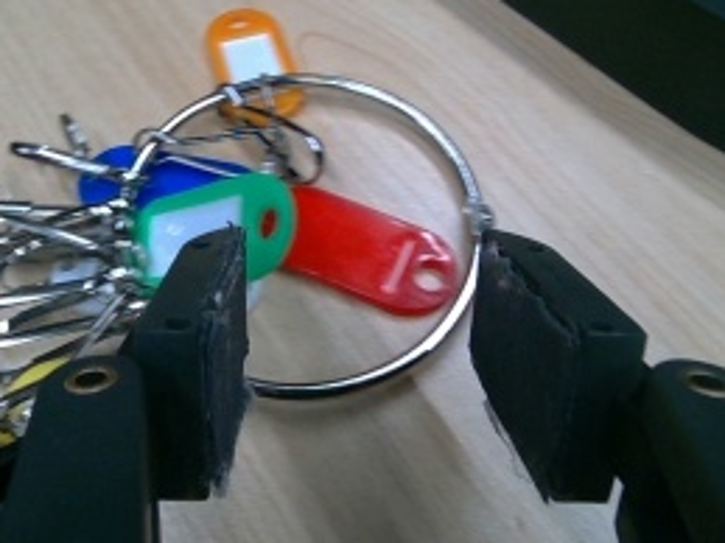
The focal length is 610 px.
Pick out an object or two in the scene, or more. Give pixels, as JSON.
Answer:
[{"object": "silver ring", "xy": [454, 174]}]

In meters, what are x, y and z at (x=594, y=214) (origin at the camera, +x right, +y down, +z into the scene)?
(0.054, -0.014, 0.148)

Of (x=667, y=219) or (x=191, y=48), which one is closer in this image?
(x=667, y=219)

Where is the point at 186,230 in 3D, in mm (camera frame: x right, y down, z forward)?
(-32, -7, 109)

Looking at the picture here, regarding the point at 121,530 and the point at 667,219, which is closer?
the point at 121,530

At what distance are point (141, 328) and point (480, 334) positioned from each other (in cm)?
5.4

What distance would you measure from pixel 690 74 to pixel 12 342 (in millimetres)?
169

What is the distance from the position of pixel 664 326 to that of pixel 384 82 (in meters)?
0.093

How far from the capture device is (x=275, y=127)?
0.159m

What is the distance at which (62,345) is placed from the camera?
12.6 centimetres

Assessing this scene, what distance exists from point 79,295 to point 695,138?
0.155 meters

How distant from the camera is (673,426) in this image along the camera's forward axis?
0.064m

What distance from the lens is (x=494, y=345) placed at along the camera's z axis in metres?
0.094

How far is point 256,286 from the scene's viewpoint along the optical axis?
136mm

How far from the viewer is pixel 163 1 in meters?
0.185

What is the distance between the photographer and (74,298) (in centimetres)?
13.2

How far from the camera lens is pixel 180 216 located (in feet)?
0.356

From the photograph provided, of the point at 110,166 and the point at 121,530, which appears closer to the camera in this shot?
the point at 121,530
